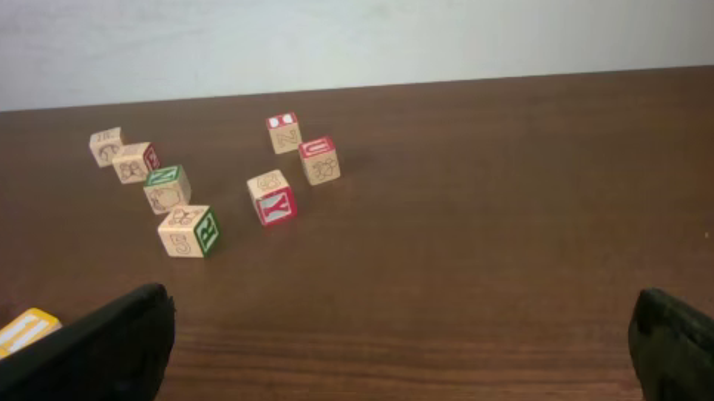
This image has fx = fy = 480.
Input: If a torch held at the camera lights two identical objects, which ends up lit more weakly, the pale block at <169, 185> or the yellow block at <34, 323>?
Output: The pale block
Input: In the camera view, is neither 'the gripper is left of the pale block at <169, 185>' nor 'the pale block at <169, 185> is right of the gripper' false?
Output: No
Input: Compared with the yellow block at <34, 323>, does the pale block at <169, 185> need the focus ring turned more toward infinity?
Output: Yes
Input: If the robot grabbed the yellow block at <34, 323> when it meant to grab the pale block at <169, 185>, did it err to the left or right?
Output: Left
Input: If detections are sorted by top-left-origin y in ascending order, which comes first, the yellow block at <34, 323> or the pale block at <169, 185>?
Output: The pale block
